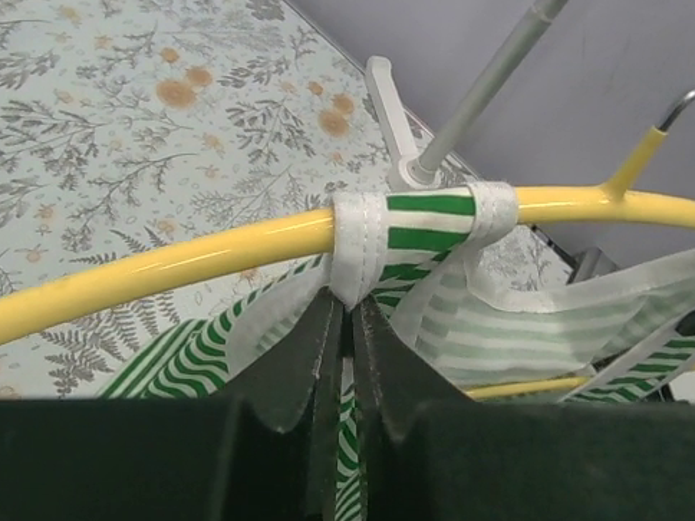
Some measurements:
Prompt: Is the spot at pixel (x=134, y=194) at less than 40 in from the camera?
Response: Yes

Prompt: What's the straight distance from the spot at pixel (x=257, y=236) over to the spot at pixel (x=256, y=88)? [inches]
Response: 21.8 in

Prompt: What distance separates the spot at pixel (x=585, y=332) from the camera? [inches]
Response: 9.2 in

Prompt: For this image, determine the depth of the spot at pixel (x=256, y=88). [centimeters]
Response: 63.5 cm

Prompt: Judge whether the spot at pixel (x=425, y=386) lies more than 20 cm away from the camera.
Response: No

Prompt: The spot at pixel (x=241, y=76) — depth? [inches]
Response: 25.0 in

